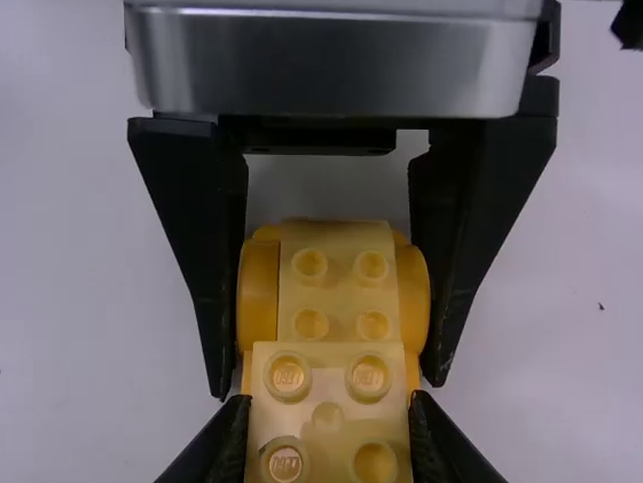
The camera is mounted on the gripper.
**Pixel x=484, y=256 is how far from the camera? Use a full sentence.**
The range from the camera to pixel x=484, y=256 is 0.115 metres.

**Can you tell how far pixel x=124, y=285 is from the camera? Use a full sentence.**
In camera coordinates, pixel x=124, y=285 has a depth of 0.158 metres.

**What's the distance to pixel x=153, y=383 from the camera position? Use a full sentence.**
Pixel x=153, y=383 sits 0.143 metres from the camera.

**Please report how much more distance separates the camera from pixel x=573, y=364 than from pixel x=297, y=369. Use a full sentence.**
Pixel x=573, y=364 sits deeper in the scene than pixel x=297, y=369, by 0.058 metres.

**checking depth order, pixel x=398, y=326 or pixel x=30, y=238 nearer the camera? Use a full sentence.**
Between pixel x=398, y=326 and pixel x=30, y=238, the one that comes first in depth is pixel x=398, y=326.

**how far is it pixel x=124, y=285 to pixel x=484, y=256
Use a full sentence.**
In the real scene, pixel x=124, y=285 and pixel x=484, y=256 are separated by 0.120 metres, point to point.

